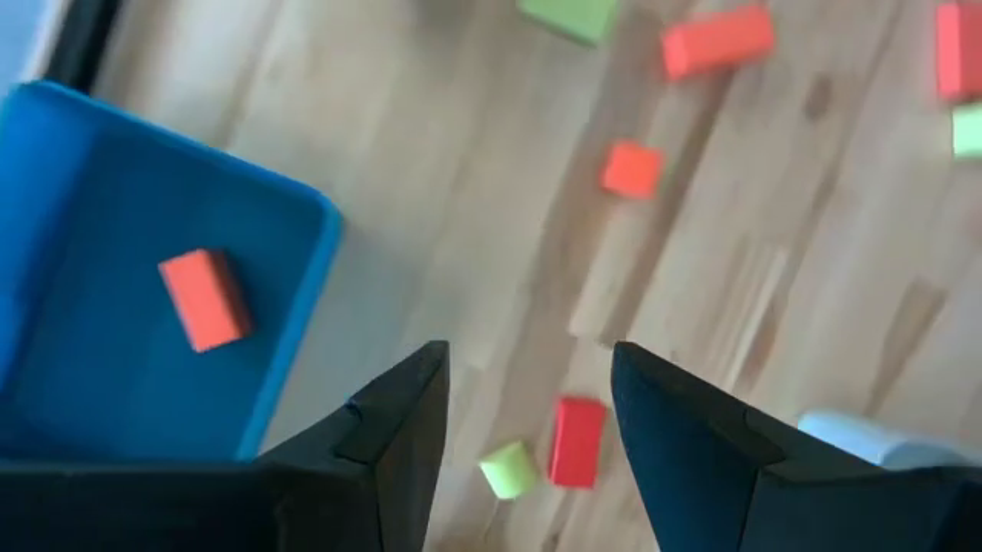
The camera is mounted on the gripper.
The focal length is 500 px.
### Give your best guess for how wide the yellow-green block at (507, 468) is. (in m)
about 0.035 meters

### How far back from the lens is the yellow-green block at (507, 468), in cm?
about 34.8 centimeters

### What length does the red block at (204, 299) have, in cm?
about 6.2 centimeters

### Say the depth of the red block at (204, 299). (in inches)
about 12.3 inches

